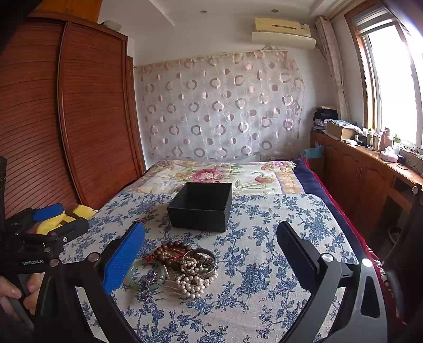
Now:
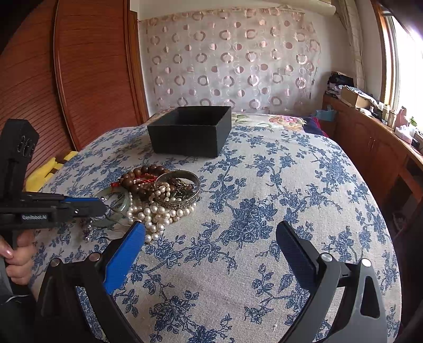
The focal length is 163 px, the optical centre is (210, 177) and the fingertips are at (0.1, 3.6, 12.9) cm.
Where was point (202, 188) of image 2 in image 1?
[218, 259]
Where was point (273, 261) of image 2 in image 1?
[270, 302]
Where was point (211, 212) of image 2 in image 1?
[227, 276]
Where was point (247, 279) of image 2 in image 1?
[255, 314]
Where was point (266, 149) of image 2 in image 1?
[262, 219]
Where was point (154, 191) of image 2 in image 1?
[183, 264]
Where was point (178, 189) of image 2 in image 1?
[201, 262]
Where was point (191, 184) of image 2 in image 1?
[210, 258]
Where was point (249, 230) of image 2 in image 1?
[253, 285]
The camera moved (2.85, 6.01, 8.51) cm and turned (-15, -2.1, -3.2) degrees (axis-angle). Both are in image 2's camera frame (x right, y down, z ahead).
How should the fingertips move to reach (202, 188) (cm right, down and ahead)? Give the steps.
Match in image 1: (218, 259)
Lens distortion: too large to triangulate
Depth ~ 21.2 cm
Right of the camera = (x - centre x) * depth / focal length = (202 - 210) * 21.2 / 163 = -1.0 cm
Down from the camera = (y - centre y) * depth / focal length = (188 - 177) * 21.2 / 163 = 1.4 cm
Offset = (right, down, depth) - fingertips = (-1.0, 1.4, 21.2) - (0.1, 3.6, 12.9) = (-1.1, -2.2, 8.3) cm
Between the fingers? no
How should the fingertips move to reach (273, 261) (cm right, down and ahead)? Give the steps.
Match in image 1: (270, 302)
Lens distortion: too large to triangulate
Depth ~ 12.7 cm
Right of the camera ~ 5.7 cm
Down from the camera ~ 7.6 cm
Offset = (right, down, depth) - fingertips = (5.7, 7.6, 12.7) - (0.1, 3.6, 12.9) = (5.6, 4.0, -0.2) cm
Between the fingers? no
